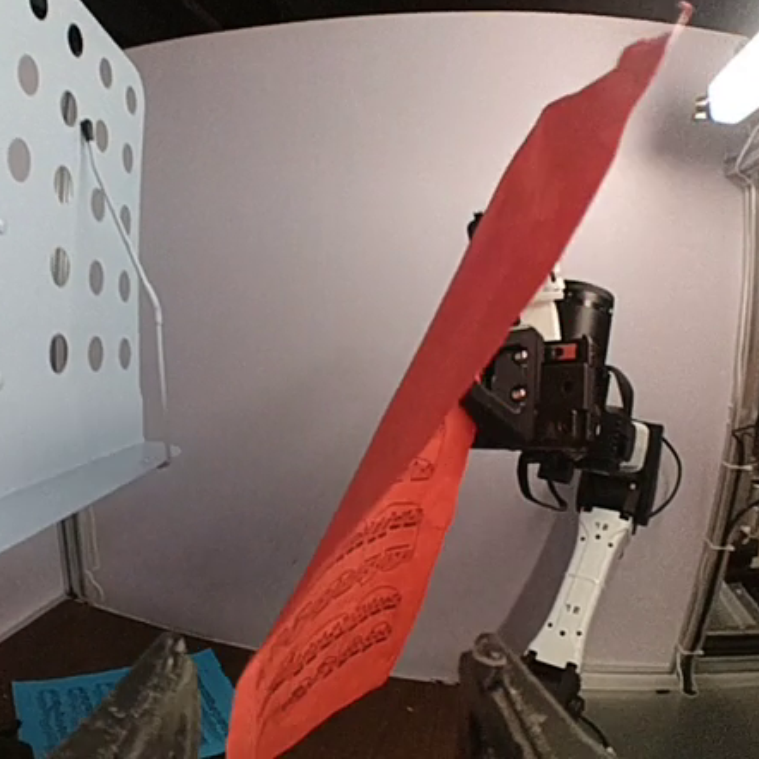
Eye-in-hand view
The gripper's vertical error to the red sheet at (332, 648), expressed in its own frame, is 13 centimetres down.
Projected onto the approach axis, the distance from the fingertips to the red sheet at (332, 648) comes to 10 centimetres.
